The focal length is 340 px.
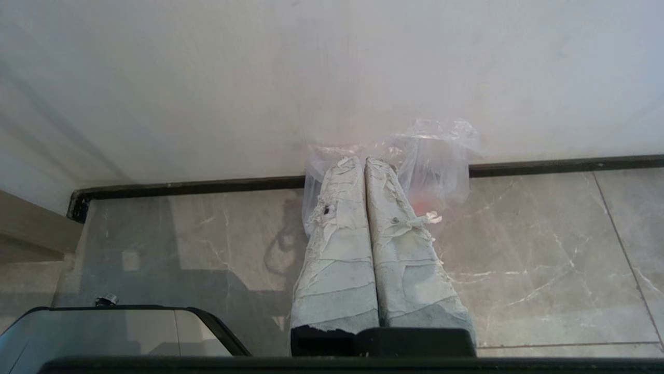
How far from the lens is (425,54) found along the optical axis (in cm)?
45.8

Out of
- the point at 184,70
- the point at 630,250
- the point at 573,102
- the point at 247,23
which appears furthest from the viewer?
the point at 630,250

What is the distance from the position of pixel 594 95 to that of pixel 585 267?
1.136 ft

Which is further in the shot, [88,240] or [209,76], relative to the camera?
[88,240]

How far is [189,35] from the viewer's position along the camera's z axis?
1.357ft

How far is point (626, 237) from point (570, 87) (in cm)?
38.9

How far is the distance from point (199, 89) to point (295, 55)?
6.28 inches

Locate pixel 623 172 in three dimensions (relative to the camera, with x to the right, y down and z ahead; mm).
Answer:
(662, -37, 755)

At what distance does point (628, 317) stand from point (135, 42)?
0.942m

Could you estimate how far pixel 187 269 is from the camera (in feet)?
2.392

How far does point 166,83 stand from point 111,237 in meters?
0.474

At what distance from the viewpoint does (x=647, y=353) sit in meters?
0.620

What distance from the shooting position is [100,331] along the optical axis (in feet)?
1.488

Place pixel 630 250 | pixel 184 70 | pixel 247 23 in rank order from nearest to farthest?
1. pixel 247 23
2. pixel 184 70
3. pixel 630 250

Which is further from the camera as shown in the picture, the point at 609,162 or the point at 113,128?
the point at 609,162

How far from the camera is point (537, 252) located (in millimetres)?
694

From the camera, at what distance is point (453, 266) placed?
0.696 m

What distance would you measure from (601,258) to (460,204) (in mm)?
294

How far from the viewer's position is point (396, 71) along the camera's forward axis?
48.5 cm

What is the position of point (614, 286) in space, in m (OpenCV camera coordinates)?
(0.557, 0.192, 0.656)

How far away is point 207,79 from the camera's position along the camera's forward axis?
1.587 feet

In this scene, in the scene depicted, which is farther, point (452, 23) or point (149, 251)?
point (149, 251)

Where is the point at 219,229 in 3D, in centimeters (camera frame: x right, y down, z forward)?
(-25.8, 9.3, 76.3)
